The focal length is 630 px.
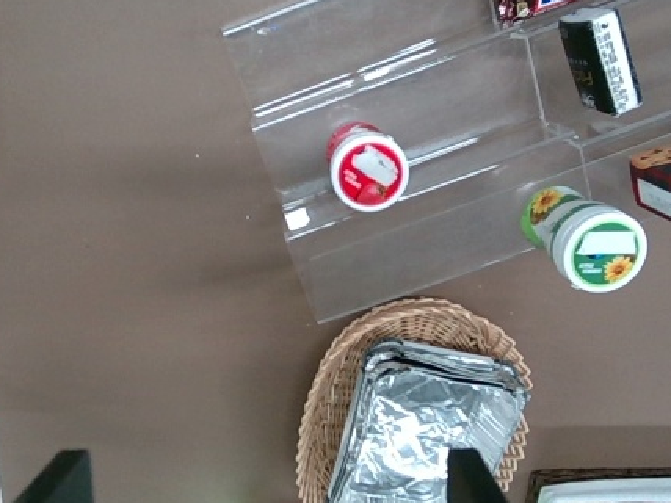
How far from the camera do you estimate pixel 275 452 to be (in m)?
0.678

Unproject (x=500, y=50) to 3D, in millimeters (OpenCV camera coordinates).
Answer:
(147, -179, 557)

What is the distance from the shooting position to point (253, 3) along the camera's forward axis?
526mm

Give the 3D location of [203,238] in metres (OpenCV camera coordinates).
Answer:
(-0.127, -0.012, 0.595)

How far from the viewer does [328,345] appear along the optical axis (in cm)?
64.4

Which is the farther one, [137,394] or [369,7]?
[137,394]

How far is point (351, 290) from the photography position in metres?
0.532

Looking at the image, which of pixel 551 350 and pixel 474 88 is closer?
pixel 474 88

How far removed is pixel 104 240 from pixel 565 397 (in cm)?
50.6

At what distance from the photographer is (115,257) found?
1.948 ft

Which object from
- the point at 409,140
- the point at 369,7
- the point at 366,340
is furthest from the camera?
the point at 366,340

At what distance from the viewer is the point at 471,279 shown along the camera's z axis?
24.80 inches

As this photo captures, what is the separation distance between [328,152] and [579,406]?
407mm

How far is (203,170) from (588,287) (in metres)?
0.347

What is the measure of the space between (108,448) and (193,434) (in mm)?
93

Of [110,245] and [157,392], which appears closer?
[110,245]

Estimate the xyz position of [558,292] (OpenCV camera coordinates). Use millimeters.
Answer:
(226, 41, 639)

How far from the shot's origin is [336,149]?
0.433 metres

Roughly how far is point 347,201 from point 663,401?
48.1 centimetres

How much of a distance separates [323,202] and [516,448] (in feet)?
1.088

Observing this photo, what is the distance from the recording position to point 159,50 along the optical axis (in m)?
0.534

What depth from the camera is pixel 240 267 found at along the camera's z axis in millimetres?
608

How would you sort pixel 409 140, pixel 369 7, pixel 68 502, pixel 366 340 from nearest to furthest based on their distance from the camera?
1. pixel 68 502
2. pixel 369 7
3. pixel 409 140
4. pixel 366 340
